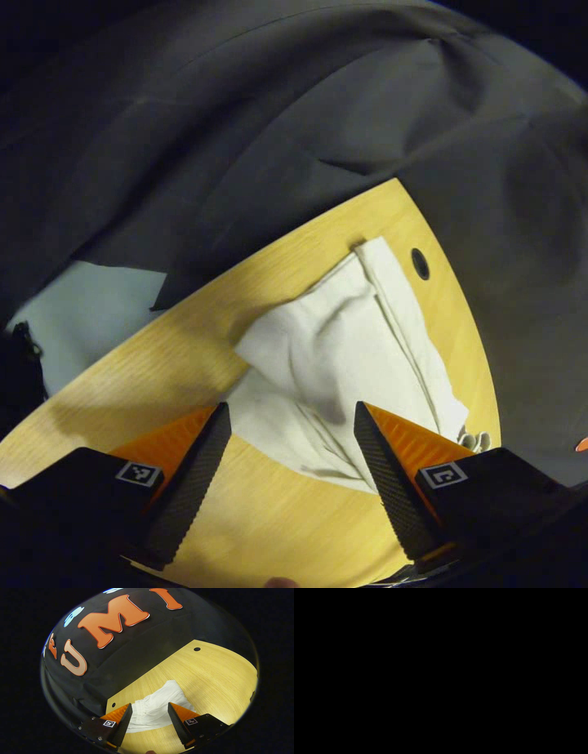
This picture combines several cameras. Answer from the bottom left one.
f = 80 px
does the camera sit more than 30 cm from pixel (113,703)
yep
